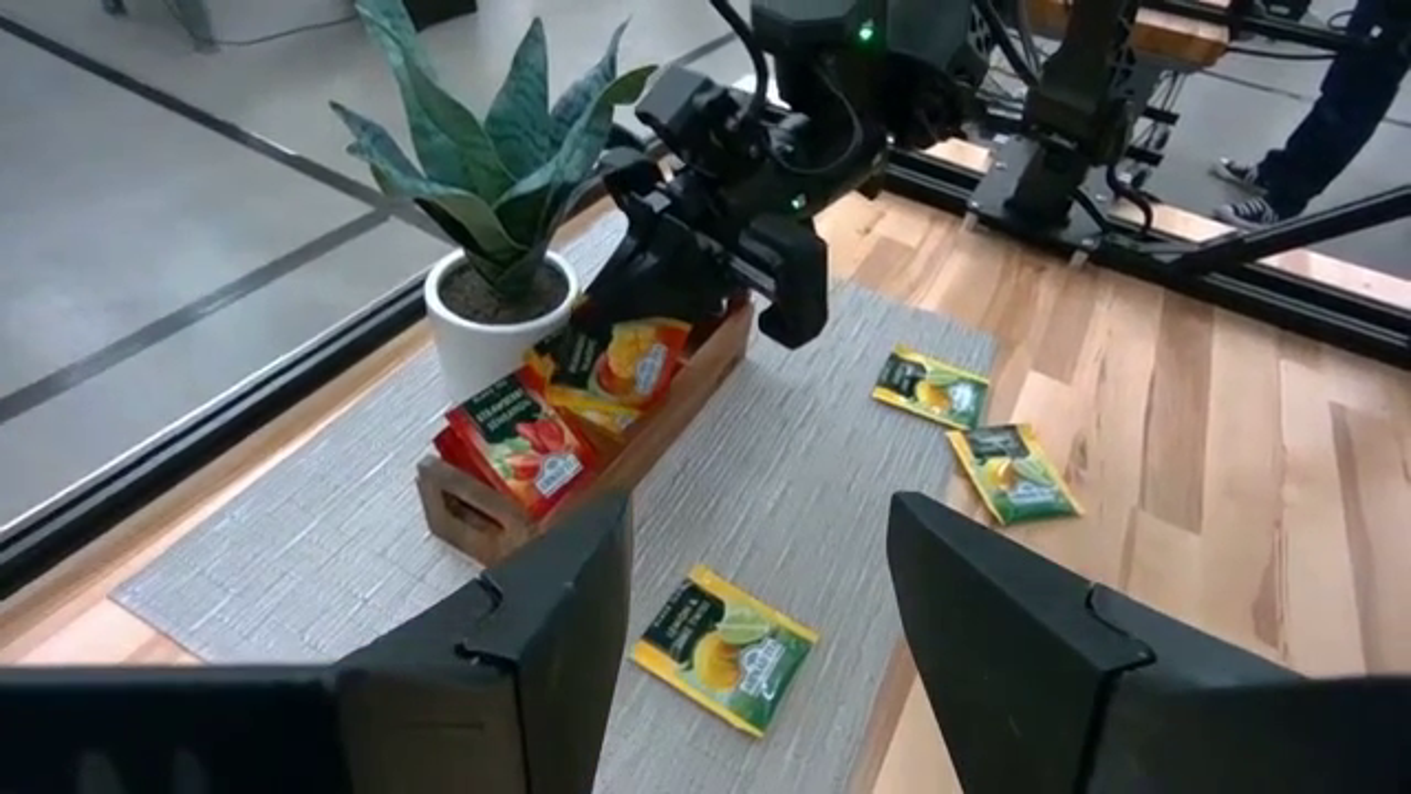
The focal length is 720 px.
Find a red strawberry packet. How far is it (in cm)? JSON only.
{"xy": [521, 444], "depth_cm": 37.6}
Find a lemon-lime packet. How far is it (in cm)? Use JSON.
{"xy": [929, 387], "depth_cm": 52.6}
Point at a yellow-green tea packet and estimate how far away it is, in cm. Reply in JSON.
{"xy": [722, 647], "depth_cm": 36.4}
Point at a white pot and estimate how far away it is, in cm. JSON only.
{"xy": [477, 349], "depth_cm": 42.6}
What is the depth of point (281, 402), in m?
0.449
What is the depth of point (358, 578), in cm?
37.5
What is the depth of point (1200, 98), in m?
3.413
